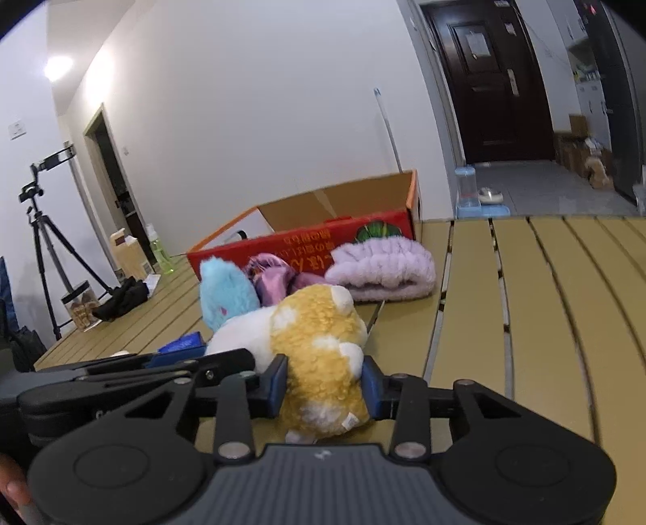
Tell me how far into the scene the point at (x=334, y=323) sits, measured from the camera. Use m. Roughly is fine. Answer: roughly 0.15 metres
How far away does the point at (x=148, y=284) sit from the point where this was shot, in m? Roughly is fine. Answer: roughly 0.60 metres
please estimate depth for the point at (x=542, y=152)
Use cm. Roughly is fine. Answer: roughly 253 centimetres
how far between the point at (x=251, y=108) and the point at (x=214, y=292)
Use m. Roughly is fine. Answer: roughly 1.73 metres
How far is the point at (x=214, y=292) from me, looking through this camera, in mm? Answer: roughly 239 millimetres
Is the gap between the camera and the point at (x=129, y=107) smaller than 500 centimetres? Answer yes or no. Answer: yes
